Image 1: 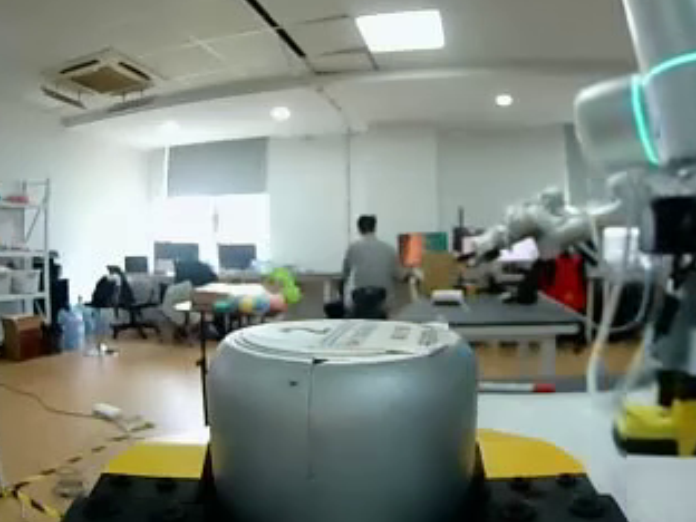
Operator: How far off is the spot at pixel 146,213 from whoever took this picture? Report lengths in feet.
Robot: 19.0 feet
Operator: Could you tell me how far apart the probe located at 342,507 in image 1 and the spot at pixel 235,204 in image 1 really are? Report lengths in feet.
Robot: 17.7 feet
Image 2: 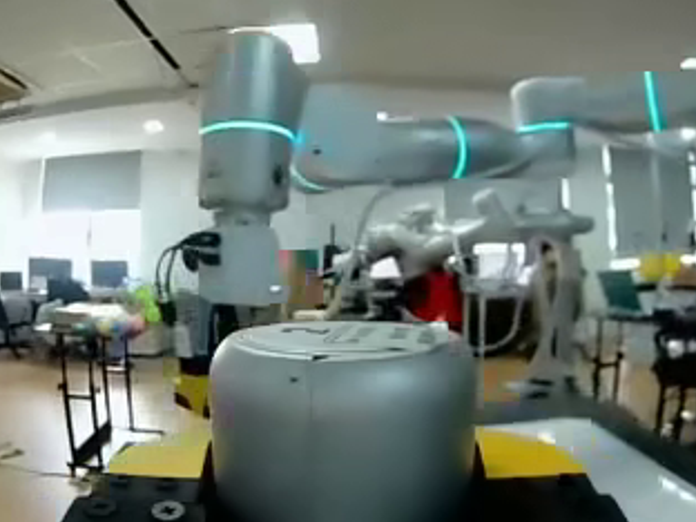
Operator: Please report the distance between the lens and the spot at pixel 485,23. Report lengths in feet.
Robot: 9.4 feet
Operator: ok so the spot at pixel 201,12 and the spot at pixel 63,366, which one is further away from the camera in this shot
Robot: the spot at pixel 201,12
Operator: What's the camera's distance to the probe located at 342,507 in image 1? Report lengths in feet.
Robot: 0.2 feet
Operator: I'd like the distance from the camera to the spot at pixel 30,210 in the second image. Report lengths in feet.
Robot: 16.0 feet
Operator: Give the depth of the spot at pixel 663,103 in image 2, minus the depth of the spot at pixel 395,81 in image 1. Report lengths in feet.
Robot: -11.4 feet
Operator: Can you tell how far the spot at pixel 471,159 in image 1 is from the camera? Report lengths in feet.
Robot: 15.8 feet
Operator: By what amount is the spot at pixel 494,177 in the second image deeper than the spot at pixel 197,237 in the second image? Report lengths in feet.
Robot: 0.8 feet
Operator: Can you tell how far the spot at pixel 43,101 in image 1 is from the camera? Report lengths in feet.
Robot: 13.2 feet
